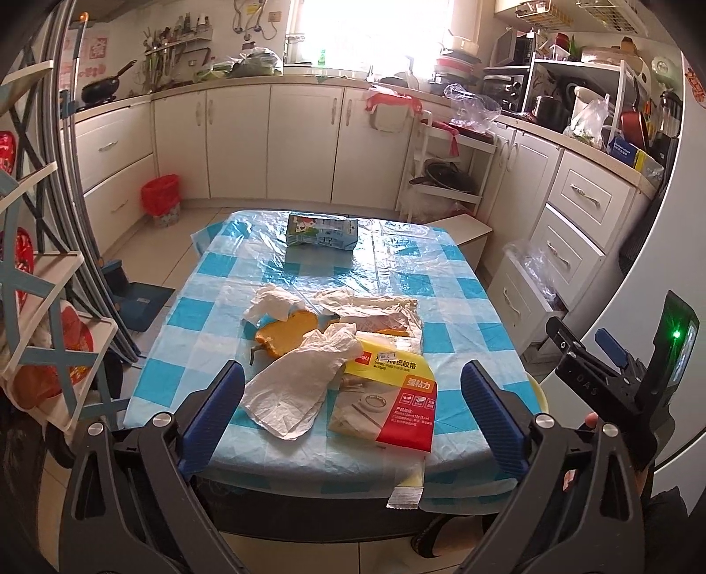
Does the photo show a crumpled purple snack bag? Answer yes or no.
no
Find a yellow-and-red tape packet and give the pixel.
column 392, row 397
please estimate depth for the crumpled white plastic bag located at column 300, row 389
26.1 cm
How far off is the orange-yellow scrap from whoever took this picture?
30.6 cm
